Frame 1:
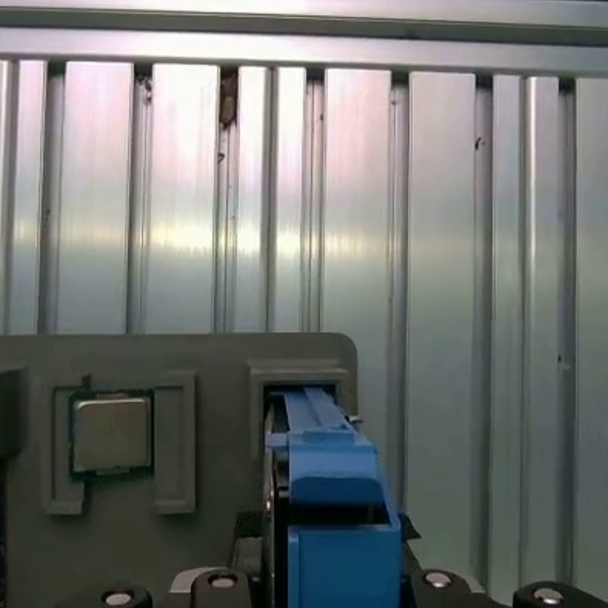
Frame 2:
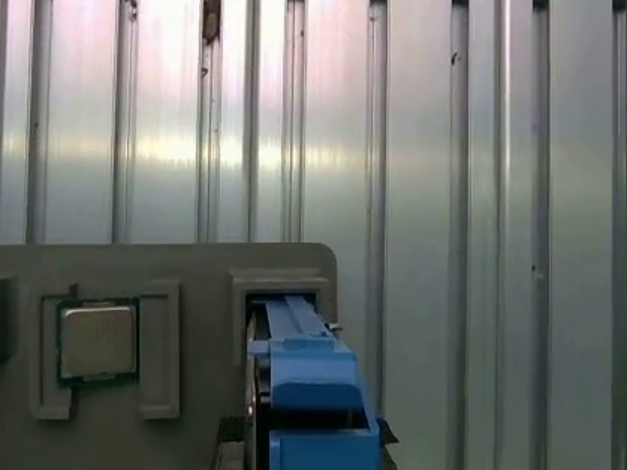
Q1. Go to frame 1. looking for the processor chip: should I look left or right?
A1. left

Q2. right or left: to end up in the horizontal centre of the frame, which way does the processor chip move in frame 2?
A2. right

